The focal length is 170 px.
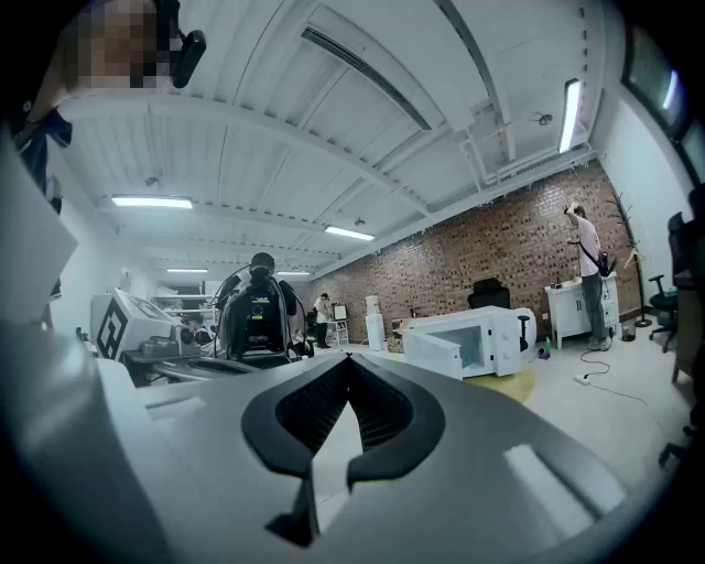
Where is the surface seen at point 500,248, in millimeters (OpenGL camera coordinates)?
(2424, 500, -2205)

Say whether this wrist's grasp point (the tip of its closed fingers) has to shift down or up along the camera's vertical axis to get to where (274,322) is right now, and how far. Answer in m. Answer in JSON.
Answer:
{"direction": "down", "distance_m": 0.186}

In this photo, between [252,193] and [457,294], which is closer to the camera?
[252,193]

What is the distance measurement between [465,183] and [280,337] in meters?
3.623

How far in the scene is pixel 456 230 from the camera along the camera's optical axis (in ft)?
9.136

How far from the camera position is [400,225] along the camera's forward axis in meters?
3.716

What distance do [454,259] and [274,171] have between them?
10.657ft

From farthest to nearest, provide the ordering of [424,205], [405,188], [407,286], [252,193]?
[407,286], [424,205], [405,188], [252,193]

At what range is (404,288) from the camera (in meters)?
3.645

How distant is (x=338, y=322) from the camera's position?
481.1cm

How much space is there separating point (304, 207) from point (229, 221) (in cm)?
150.0

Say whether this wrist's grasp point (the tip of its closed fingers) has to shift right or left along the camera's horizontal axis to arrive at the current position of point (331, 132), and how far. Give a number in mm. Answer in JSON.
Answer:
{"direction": "left", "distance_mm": 244}

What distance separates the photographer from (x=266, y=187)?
2.086 m

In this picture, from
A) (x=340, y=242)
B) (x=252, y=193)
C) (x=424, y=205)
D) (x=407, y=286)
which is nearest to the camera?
(x=252, y=193)

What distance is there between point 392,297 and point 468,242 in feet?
6.659

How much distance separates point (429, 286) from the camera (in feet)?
10.559

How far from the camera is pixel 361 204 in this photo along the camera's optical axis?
9.647ft

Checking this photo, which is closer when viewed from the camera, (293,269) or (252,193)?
(252,193)

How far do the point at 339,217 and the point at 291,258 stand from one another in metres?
2.062

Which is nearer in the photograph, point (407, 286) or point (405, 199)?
point (405, 199)

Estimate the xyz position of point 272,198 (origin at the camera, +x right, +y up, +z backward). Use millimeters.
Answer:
(-1293, 1273, -2354)

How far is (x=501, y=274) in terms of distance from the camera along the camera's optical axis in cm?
220.1

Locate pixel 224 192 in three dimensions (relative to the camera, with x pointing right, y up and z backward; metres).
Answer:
(-1.904, 1.271, -1.918)

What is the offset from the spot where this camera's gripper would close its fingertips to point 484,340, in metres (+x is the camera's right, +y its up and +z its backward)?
(0.516, -0.191, -0.425)

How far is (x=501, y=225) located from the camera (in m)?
2.170

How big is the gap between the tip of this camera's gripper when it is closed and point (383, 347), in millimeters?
4239

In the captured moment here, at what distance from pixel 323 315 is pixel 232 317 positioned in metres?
3.738
